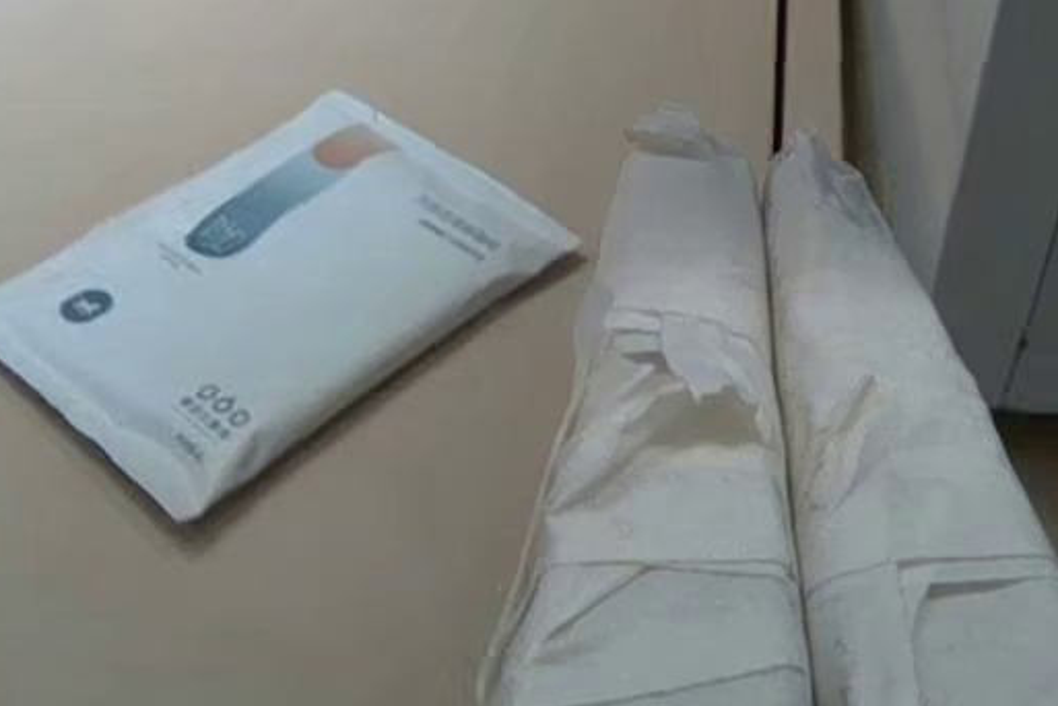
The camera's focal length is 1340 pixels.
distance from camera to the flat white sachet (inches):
12.9
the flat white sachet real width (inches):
4.7
